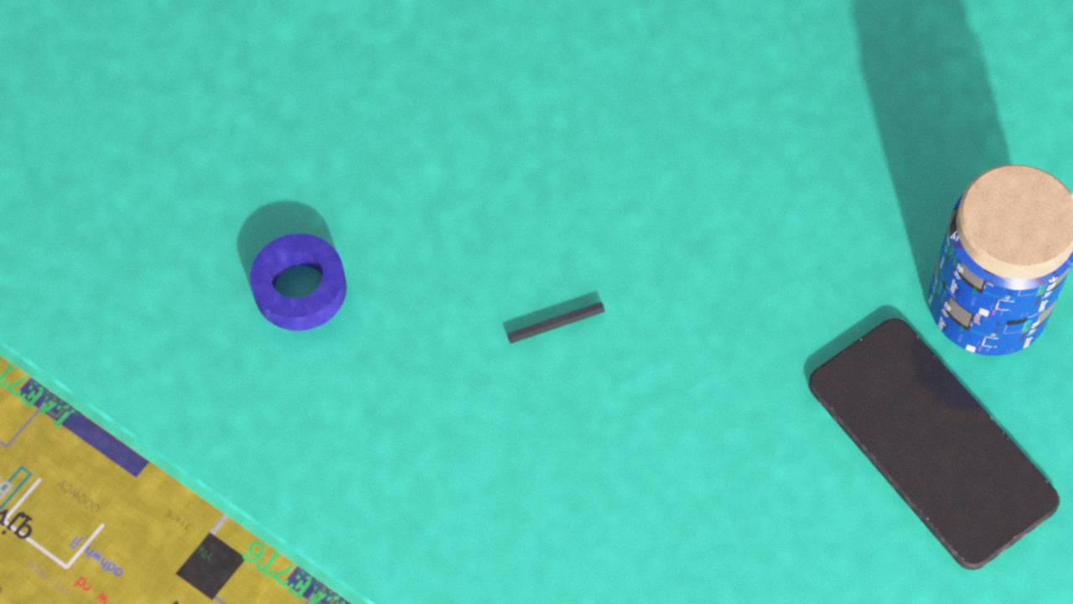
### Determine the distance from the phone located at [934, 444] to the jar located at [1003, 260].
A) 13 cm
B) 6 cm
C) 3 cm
A) 13 cm

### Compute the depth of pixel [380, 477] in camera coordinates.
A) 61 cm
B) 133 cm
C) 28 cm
B) 133 cm

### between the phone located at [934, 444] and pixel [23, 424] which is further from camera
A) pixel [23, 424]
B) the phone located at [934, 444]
A) pixel [23, 424]

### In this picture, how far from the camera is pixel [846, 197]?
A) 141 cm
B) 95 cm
A) 141 cm

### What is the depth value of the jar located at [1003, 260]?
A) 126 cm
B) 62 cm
A) 126 cm

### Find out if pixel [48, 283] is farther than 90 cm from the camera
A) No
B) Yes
B) Yes

